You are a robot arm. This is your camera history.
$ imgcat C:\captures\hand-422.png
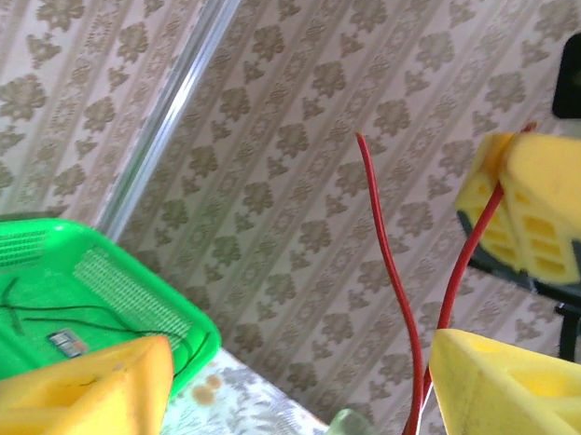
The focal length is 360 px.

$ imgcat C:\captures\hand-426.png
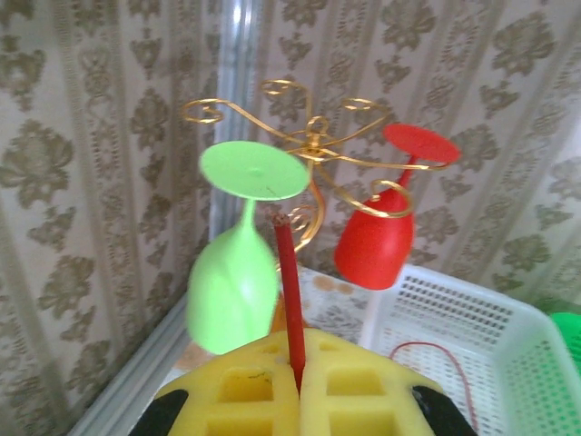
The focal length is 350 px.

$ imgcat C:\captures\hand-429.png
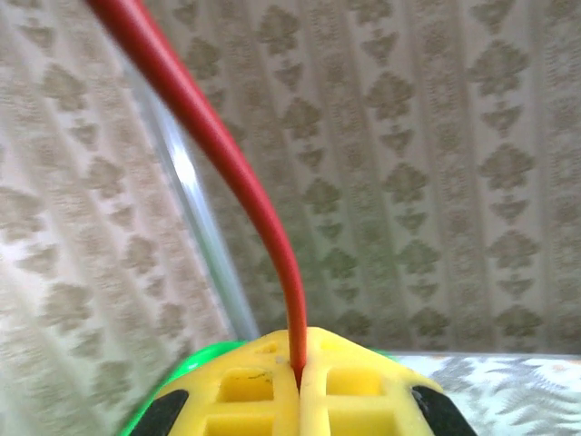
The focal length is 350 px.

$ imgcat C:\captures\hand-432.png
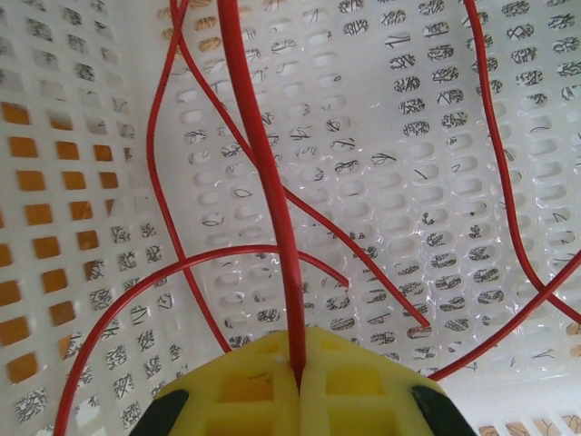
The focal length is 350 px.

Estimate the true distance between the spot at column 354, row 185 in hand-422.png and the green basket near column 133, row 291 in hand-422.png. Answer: Around 45.1 centimetres
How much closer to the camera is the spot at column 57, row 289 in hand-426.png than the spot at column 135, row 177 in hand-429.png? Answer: 25.4 centimetres
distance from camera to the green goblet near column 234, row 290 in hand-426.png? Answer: Around 28.2 centimetres
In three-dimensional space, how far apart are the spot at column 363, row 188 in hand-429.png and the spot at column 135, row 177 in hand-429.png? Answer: Around 38.3 centimetres
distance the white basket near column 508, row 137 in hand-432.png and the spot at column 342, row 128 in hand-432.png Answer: Around 6.8 centimetres
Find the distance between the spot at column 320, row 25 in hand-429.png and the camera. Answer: Around 50.5 centimetres
